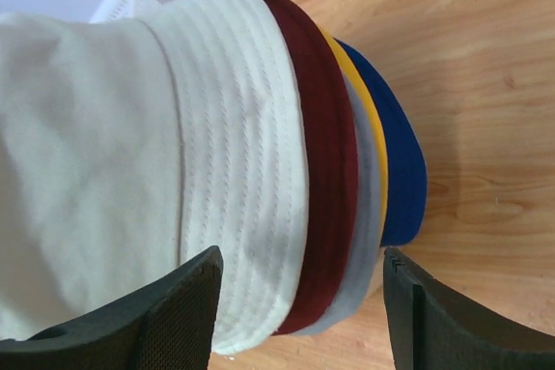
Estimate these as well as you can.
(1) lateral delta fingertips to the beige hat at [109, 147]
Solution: Roughly 7.6cm left.
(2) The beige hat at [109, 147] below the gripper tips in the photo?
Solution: No.
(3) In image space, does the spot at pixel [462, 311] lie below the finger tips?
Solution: Yes.
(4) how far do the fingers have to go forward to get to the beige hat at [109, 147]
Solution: Around 3.9cm to go.
